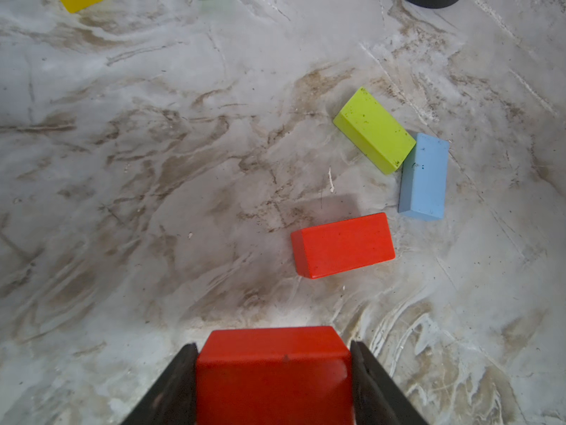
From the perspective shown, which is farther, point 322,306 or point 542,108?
point 542,108

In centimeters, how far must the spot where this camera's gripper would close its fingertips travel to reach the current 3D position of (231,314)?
7.5

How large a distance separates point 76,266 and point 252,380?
0.135 meters

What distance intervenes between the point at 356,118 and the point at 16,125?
22.7 cm

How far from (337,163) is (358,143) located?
2.2 cm

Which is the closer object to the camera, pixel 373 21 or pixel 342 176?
pixel 342 176

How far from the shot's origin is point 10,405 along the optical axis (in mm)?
127

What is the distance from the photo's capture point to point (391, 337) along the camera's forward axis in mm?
179

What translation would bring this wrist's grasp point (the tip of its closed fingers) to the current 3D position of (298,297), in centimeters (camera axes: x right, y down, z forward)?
(1.4, 0.2, 7.8)

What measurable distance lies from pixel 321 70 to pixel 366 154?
75mm

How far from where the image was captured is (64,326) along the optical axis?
13.8cm

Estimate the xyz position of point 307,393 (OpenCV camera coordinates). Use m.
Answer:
(0.008, 0.057, 0.078)

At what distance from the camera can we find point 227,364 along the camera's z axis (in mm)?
83

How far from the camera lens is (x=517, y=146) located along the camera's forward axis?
23.4cm

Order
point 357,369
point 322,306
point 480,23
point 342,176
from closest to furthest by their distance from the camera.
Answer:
1. point 357,369
2. point 322,306
3. point 342,176
4. point 480,23

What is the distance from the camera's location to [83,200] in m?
0.151

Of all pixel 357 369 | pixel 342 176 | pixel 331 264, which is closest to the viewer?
pixel 357 369

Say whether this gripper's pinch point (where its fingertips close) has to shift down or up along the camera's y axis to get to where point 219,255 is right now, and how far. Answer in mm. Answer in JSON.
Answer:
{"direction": "up", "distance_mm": 27}

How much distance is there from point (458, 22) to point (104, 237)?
0.349 m

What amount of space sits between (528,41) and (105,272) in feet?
1.394

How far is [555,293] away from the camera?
0.713ft

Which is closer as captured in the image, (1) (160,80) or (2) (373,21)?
(1) (160,80)

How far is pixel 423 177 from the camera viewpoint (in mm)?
190

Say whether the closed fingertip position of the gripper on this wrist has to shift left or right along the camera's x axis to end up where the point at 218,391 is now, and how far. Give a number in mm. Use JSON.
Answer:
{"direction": "left", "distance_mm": 19}

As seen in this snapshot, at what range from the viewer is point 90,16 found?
0.559 feet

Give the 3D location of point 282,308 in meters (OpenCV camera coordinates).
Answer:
(-0.001, 0.064, 0.166)

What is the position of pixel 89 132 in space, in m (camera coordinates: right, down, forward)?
(-0.129, -0.049, 0.158)
